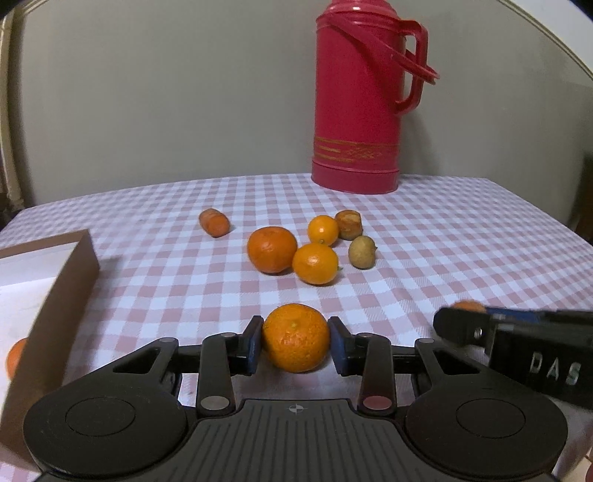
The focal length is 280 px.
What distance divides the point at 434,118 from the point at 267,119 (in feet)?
1.158

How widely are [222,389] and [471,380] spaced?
2.79 inches

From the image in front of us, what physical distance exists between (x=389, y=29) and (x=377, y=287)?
356 millimetres

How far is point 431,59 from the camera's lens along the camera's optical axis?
1.375ft

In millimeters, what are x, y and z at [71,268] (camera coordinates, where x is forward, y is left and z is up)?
(168, 180, -11)

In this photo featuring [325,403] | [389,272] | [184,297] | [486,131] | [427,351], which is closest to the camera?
[325,403]

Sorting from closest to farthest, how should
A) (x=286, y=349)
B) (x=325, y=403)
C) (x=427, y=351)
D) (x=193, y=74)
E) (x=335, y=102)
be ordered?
(x=325, y=403) < (x=427, y=351) < (x=286, y=349) < (x=335, y=102) < (x=193, y=74)

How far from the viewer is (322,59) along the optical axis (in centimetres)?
33.8

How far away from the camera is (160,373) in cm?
7.1

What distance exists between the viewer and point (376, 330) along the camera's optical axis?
178 mm

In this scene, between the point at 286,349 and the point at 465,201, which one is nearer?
the point at 286,349

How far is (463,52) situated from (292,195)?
1.730 feet

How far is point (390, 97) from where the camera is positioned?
33.5 centimetres

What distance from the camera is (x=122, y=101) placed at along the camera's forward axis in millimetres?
397

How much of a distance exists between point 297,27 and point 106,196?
0.471 meters

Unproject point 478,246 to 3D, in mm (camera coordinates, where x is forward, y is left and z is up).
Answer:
(279, -217, 11)

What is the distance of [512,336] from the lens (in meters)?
0.074

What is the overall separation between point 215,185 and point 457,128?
0.532m

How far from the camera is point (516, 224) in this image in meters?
0.339

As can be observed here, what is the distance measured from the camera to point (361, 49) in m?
0.292

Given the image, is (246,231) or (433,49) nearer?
(246,231)

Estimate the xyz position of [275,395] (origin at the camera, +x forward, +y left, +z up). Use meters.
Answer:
(0.135, 0.011, -0.075)
